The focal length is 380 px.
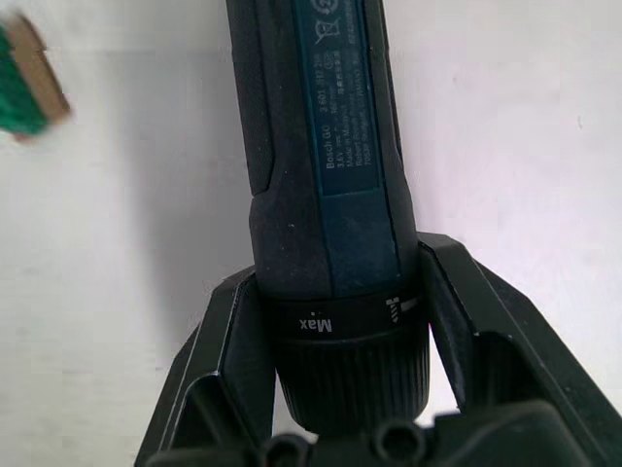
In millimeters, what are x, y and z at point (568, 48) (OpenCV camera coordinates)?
(75, -54, 111)

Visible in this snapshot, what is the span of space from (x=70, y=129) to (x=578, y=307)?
18.8 cm

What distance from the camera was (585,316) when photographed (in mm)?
128

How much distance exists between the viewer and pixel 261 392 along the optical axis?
0.254 ft

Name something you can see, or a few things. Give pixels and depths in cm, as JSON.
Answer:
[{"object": "screwdriver", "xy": [326, 156], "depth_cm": 7.4}]

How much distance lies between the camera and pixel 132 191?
0.453 feet

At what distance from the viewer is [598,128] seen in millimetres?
115

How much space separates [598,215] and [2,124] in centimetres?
20.2

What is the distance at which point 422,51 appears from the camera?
0.12 meters

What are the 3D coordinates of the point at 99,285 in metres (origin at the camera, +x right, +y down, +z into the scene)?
(-0.083, 0.022, 0.148)

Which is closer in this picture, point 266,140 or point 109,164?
point 266,140

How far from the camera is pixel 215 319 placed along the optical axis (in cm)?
7.4

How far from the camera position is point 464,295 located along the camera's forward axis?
0.220 feet

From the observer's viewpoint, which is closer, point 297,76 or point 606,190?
point 297,76

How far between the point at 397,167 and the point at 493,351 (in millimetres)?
38

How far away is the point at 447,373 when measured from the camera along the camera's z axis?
0.246 ft

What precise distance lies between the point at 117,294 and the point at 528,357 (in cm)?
14.2
